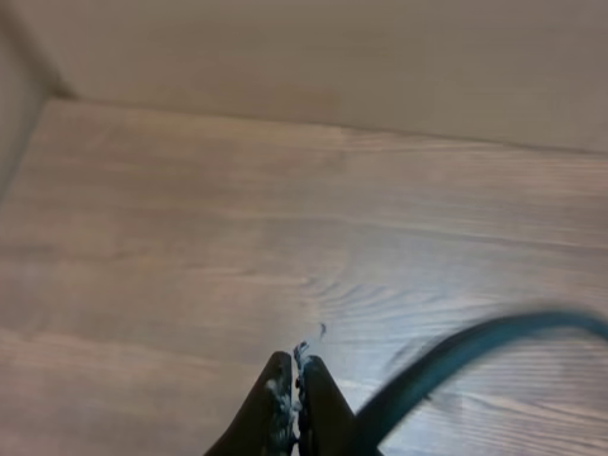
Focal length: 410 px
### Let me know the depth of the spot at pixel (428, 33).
Estimated at 49 cm.

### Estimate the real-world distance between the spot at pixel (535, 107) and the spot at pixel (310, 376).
approx 62 cm

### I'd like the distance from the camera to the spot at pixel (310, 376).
8 cm from the camera.

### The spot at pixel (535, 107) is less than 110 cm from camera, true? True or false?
true

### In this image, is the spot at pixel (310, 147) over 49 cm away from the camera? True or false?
true

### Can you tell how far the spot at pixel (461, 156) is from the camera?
Estimated at 64 cm.

